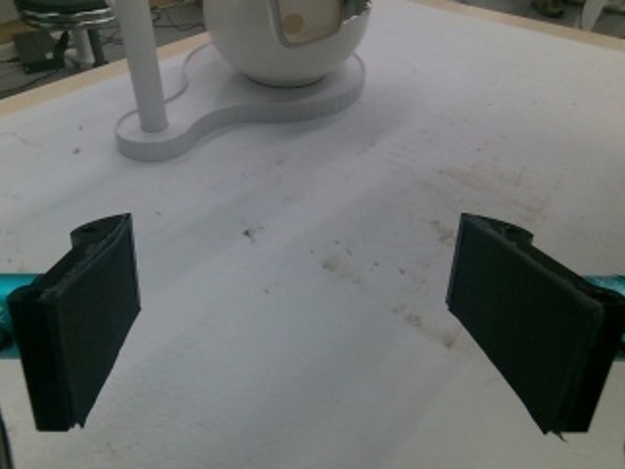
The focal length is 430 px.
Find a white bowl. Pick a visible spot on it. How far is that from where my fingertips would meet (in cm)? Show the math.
Where the fingertips would meet: pixel (292, 262), depth ≈ 11.4 cm
White bowl: pixel (286, 40), depth ≈ 30.9 cm
Ahead = object depth - fingertip depth = 30.9 - 11.4 = 19.5 cm
Right of the fingertips ≈ 1.2 cm
Down from the fingertips ≈ -15.0 cm
Distance = √(ahead² + right² + down²) = √(19.5² + 1.2² + (-15.0)²) = 24.6 cm
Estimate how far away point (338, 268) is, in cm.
23.3
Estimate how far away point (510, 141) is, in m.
0.332
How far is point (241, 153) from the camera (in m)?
0.315
